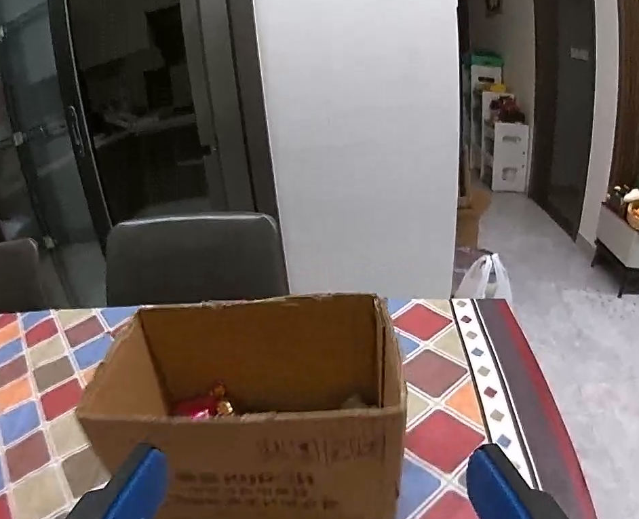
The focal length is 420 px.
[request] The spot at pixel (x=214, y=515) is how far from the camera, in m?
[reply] 0.28 m
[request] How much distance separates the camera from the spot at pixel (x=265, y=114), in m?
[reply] 1.23 m
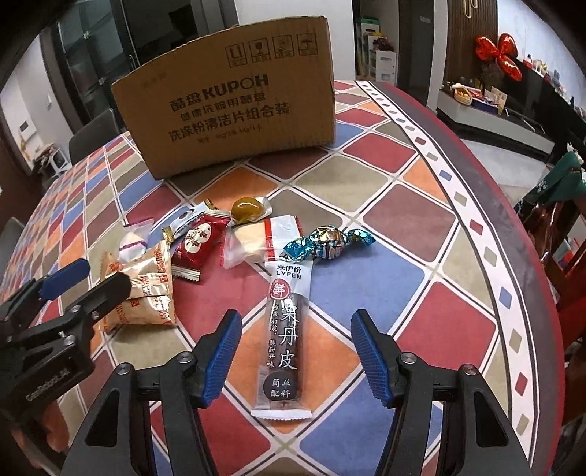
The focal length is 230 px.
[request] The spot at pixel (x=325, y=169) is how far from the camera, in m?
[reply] 0.21 m
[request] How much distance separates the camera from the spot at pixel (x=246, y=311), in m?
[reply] 0.14 m
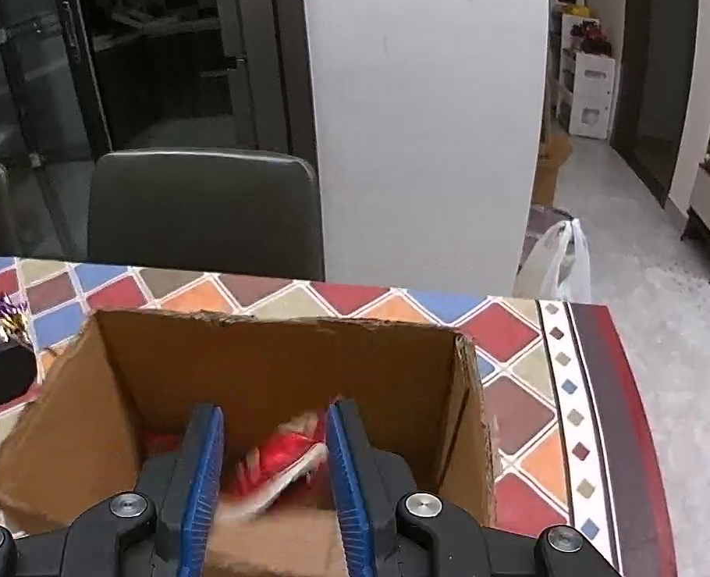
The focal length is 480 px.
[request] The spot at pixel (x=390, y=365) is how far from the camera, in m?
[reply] 0.28 m
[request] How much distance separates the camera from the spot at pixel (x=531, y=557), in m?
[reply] 0.07 m
